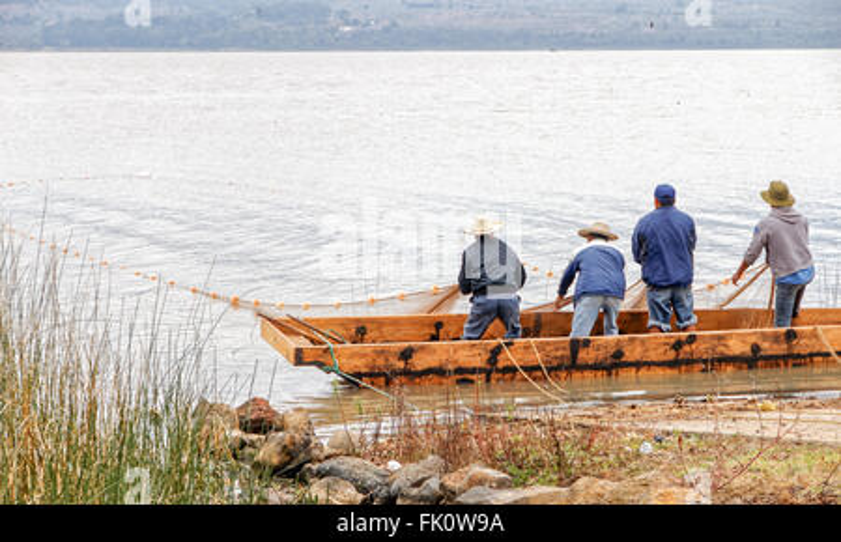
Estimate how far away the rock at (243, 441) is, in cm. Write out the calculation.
Opposite edges: (227, 433), (264, 441)
Real size ≈ 26.7 cm
Size in pixels = sqrt((264 - 227)^2 + (441 - 433)^2) = 38 px
Focal length ≈ 2460 px
Distance = focal length * real size / size in pixels = 2460 * 26.7 / 38 = 1728.5 cm
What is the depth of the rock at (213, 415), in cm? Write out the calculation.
Opposite edges: (191, 413), (235, 415)
Real size ≈ 29.5 cm
Size in pixels = sqrt((235 - 191)^2 + (415 - 413)^2) = 44 px
Distance = focal length * real size / size in pixels = 2460 * 29.5 / 44 = 1649.3 cm
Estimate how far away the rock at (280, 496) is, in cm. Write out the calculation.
Opposite edges: (265, 496), (294, 496)
Real size ≈ 17.8 cm
Size in pixels = 294 - 265 = 29 px
Distance = focal length * real size / size in pixels = 2460 * 17.8 / 29 = 1509.9 cm
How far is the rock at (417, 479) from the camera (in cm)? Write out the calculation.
Opposite edges: (391, 475), (441, 475)
Real size ≈ 29.3 cm
Size in pixels = 441 - 391 = 50 px
Distance = focal length * real size / size in pixels = 2460 * 29.3 / 50 = 1441.6 cm
